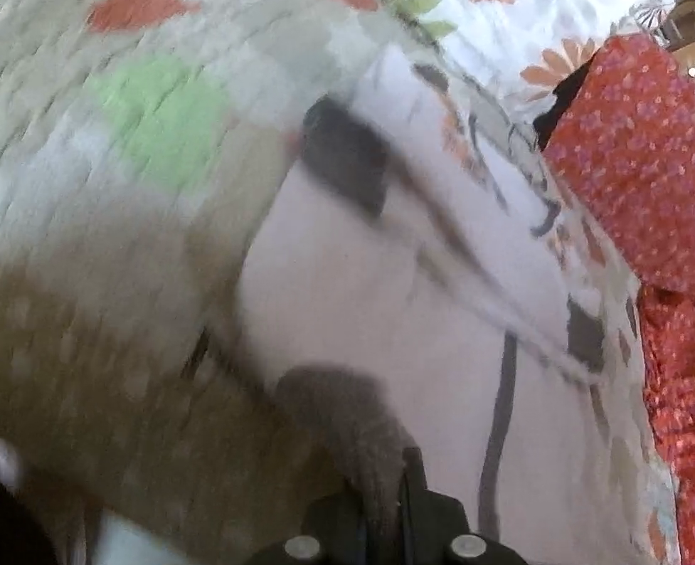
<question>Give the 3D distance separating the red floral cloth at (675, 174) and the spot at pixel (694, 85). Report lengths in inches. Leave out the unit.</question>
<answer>7.5</answer>
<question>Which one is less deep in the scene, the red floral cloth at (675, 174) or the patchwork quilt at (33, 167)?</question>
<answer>patchwork quilt</answer>
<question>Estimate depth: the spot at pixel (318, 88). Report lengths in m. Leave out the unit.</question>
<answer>0.335</answer>
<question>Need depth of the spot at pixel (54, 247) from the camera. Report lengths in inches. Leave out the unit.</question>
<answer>6.0</answer>
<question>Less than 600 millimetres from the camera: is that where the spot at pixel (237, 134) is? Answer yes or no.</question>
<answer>Yes.</answer>
